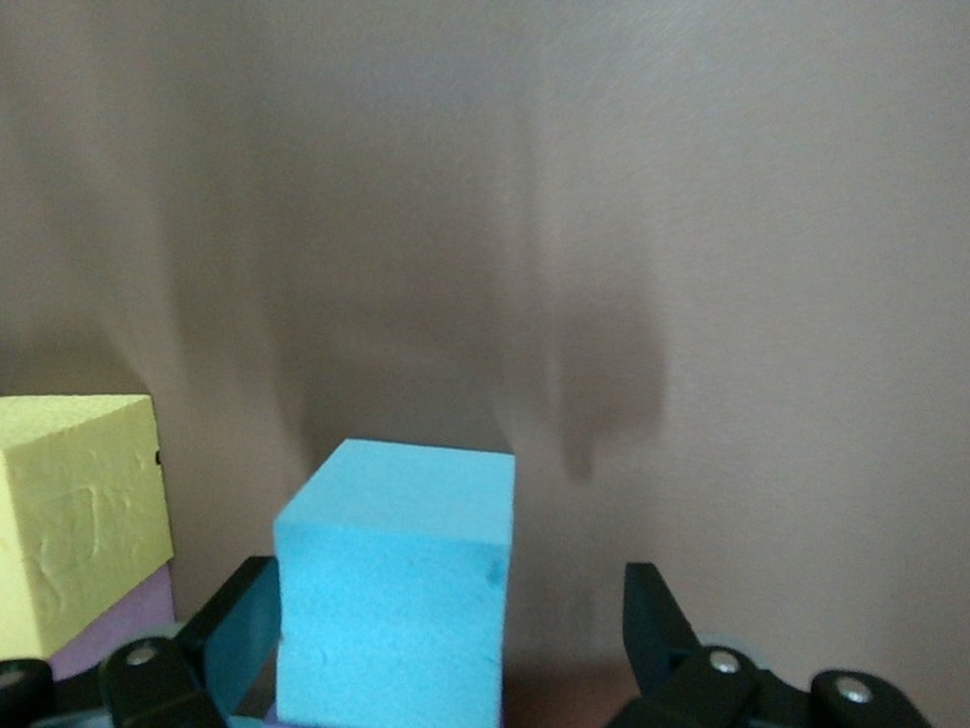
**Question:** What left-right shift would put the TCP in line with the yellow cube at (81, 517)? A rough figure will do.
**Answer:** left by 11 cm

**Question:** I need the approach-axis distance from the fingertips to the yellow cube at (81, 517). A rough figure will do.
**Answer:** roughly 1 cm

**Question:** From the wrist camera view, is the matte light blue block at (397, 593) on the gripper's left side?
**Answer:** yes

